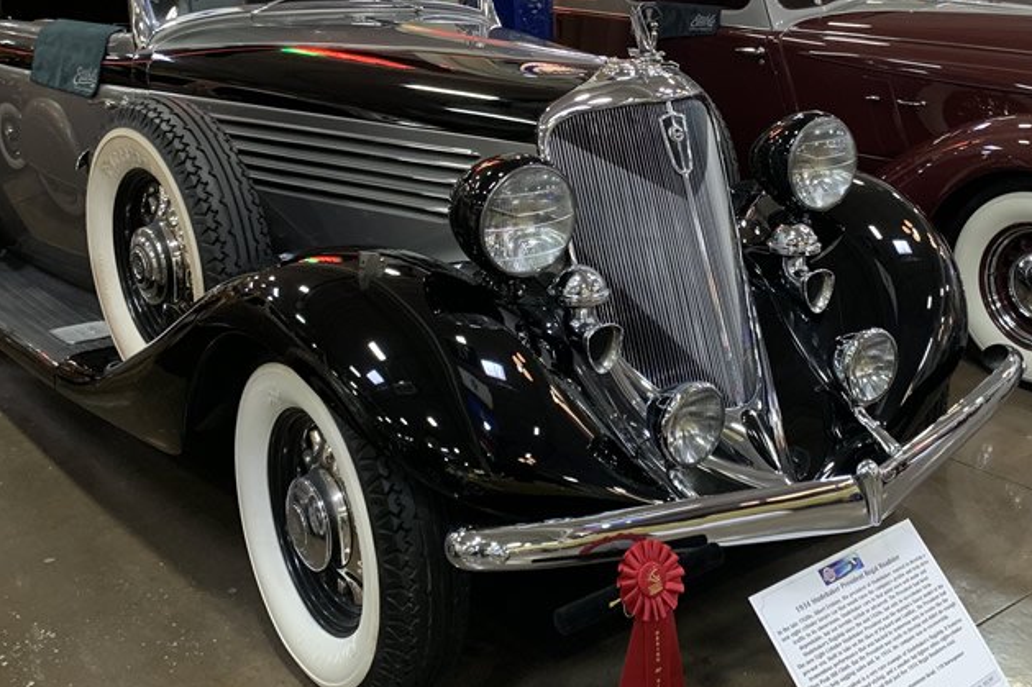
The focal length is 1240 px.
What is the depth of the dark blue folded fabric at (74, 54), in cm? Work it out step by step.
Edge pixels: (82, 21), (62, 92)
Real span ~ 21.7 cm
Span in pixels = sqrt((82 - 62)**2 + (92 - 21)**2) = 74 px
Depth = focal length * real span / span in pixels = 1240 * 21.7 / 74 = 363.6 cm
